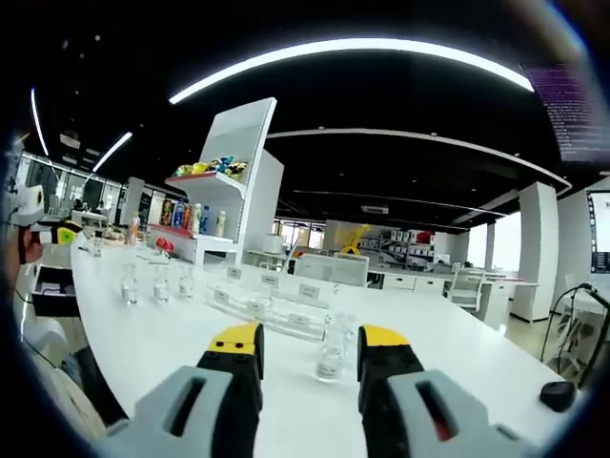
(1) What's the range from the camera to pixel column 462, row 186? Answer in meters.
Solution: 3.49
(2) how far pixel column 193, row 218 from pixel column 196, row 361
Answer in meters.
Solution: 0.99
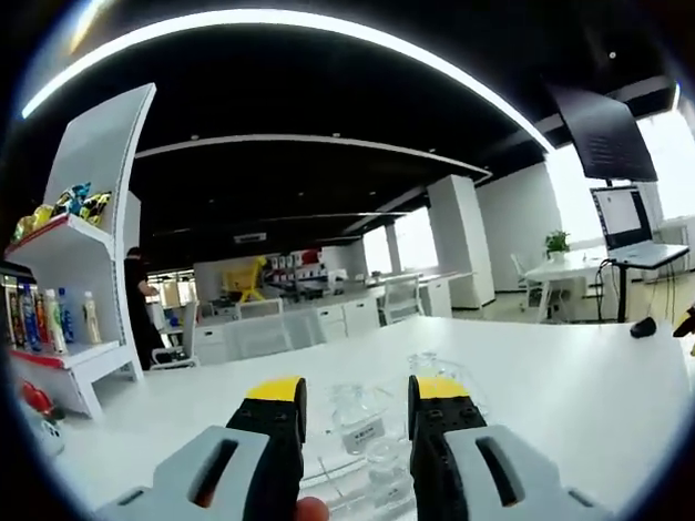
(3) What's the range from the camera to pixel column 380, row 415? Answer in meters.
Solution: 0.22
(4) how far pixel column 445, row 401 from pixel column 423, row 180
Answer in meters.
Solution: 4.81
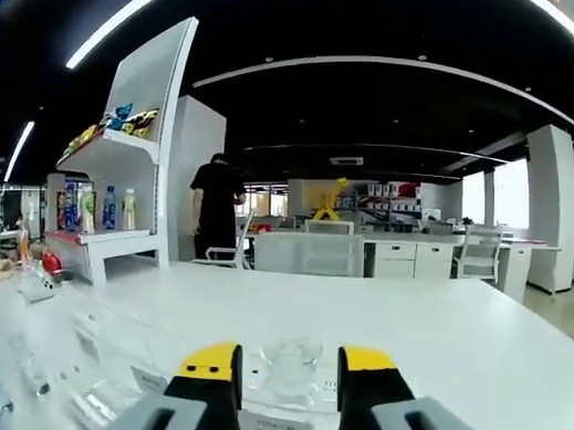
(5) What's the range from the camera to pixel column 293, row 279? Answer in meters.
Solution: 0.82
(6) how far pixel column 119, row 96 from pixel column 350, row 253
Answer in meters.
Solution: 1.57
